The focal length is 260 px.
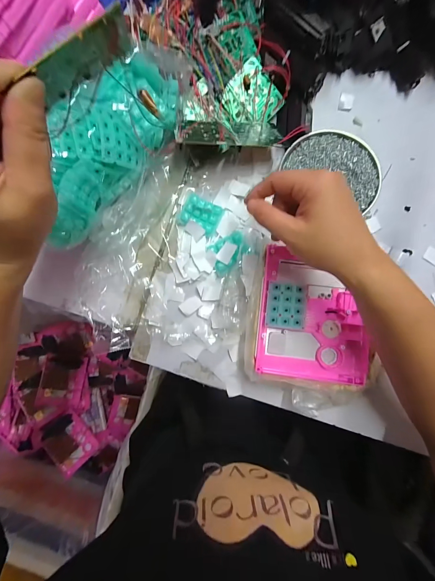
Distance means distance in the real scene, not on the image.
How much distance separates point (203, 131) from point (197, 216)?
107 millimetres

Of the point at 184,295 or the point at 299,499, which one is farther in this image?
the point at 184,295

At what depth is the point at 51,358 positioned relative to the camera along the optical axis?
0.875 metres

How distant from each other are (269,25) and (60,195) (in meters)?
0.346

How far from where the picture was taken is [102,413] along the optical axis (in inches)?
36.66

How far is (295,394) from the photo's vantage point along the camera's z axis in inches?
13.10

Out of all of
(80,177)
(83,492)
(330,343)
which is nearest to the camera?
(80,177)

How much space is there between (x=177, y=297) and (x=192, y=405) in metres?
0.171

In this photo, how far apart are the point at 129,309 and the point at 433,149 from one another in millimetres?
495

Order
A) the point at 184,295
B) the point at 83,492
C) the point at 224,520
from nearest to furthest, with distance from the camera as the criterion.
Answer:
1. the point at 224,520
2. the point at 184,295
3. the point at 83,492

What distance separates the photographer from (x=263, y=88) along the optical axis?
1.208 feet

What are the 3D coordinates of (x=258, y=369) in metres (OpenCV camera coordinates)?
(0.052, 0.099, 0.329)

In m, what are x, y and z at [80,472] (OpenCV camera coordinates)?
(-0.457, 0.606, 0.880)

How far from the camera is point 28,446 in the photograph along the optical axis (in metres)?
0.924

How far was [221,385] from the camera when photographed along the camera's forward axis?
36.8 centimetres

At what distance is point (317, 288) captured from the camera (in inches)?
13.54

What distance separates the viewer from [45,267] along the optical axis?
15.34 inches

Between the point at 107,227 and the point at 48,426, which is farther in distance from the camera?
the point at 48,426

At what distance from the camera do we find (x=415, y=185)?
381mm

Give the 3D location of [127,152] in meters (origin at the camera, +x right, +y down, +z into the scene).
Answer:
(-0.108, -0.165, 0.315)

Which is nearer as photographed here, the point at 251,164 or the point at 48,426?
the point at 251,164

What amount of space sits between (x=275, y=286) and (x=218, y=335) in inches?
4.14

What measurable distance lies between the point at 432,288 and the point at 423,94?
29.1cm
